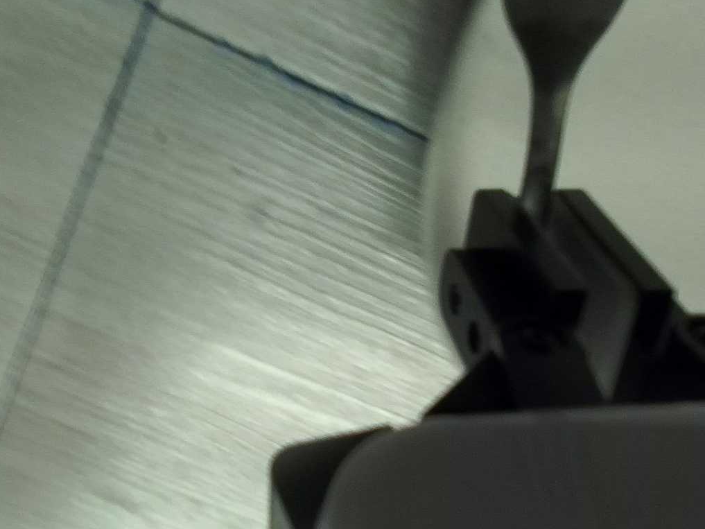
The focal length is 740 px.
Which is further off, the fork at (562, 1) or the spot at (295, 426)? the spot at (295, 426)
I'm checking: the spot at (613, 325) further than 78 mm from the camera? yes
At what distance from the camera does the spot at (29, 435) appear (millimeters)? 244 mm
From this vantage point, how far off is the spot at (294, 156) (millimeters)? 215 mm
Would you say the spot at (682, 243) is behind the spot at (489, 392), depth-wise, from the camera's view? yes
